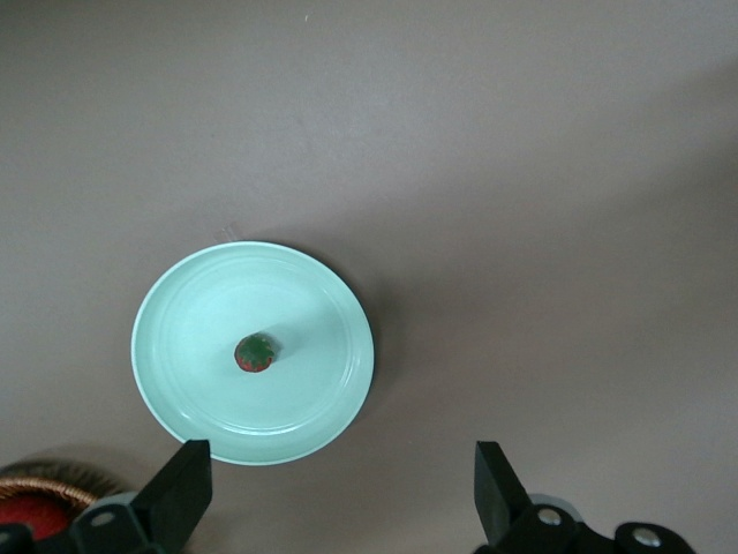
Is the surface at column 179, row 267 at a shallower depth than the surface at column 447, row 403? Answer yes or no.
yes
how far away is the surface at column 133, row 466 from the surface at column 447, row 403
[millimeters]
approximately 297 mm
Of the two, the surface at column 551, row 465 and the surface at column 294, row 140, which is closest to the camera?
the surface at column 294, row 140
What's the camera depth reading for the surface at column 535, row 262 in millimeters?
approximately 392 mm
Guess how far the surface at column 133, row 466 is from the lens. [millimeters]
approximately 410 mm
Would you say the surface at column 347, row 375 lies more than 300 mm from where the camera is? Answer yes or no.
yes
